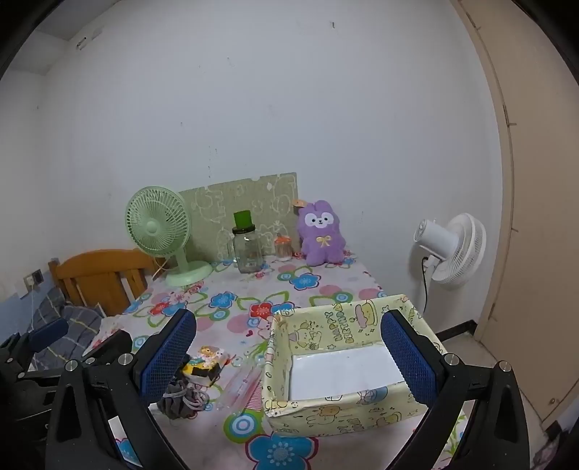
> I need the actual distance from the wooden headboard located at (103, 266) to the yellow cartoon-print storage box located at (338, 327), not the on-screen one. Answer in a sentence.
The wooden headboard located at (103, 266) and the yellow cartoon-print storage box located at (338, 327) sit about 41.1 in from each other.
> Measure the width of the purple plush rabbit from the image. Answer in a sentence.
The estimated width of the purple plush rabbit is 4.8 in.
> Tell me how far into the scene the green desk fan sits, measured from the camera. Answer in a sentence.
Along the camera's viewing axis, the green desk fan is 21.0 in out.
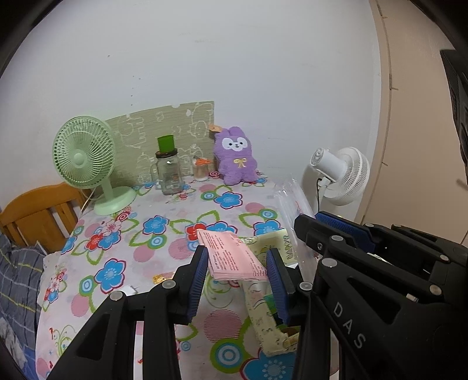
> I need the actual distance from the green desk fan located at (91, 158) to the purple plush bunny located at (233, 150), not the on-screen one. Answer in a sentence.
The green desk fan located at (91, 158) and the purple plush bunny located at (233, 150) sit about 17.5 in from each other.
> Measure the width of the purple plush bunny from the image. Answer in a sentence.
The estimated width of the purple plush bunny is 4.7 in.
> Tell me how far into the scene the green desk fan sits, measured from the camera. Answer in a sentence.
Along the camera's viewing axis, the green desk fan is 13.6 in out.
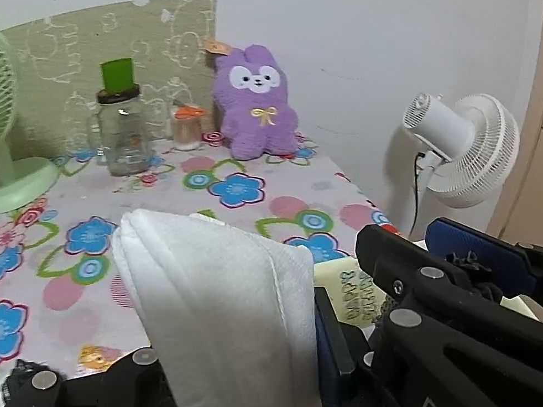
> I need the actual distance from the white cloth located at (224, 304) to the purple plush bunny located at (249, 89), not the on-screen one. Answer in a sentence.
The white cloth located at (224, 304) and the purple plush bunny located at (249, 89) sit about 20.9 in from each other.
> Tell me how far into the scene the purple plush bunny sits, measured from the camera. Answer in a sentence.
Along the camera's viewing axis, the purple plush bunny is 21.9 in out.
